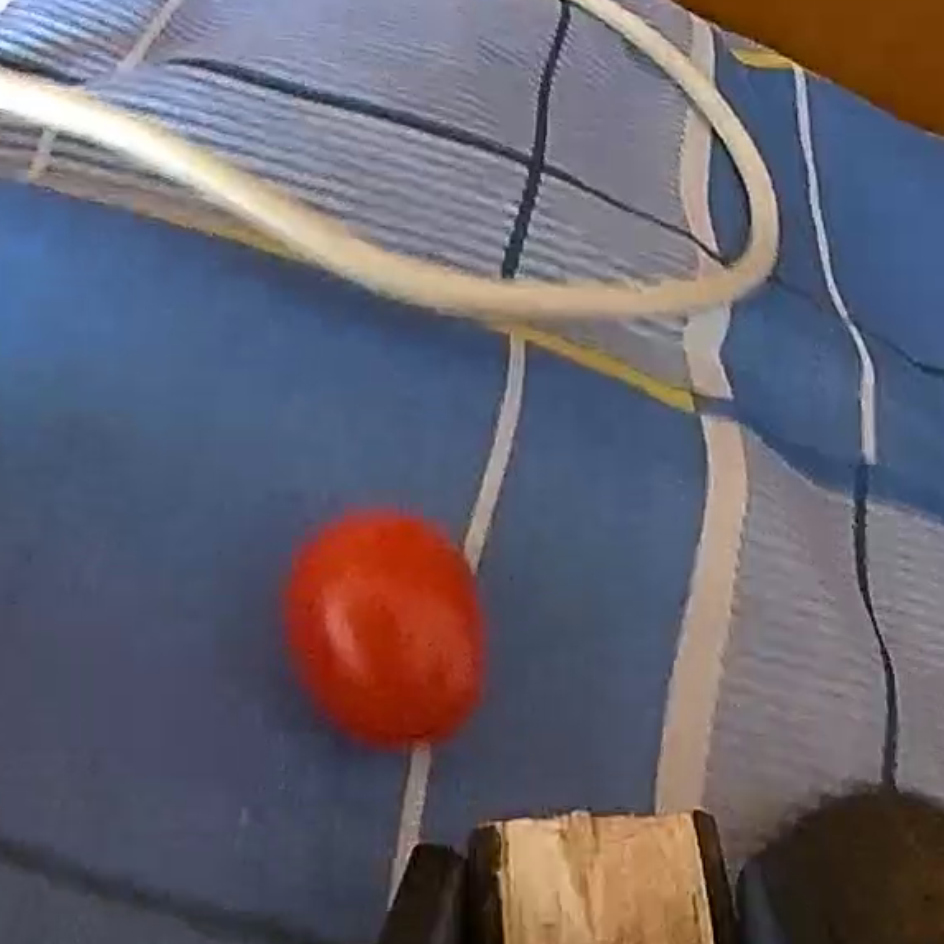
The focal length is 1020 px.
Q: check: width of the small red tomato < 0.01 metres? Format: JSON
A: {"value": false}
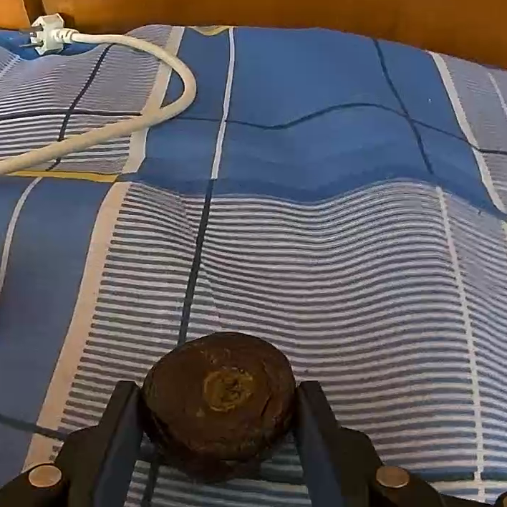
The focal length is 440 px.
Q: check: width of the dark brown round fruit < 0.091 metres? Format: JSON
A: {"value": true}
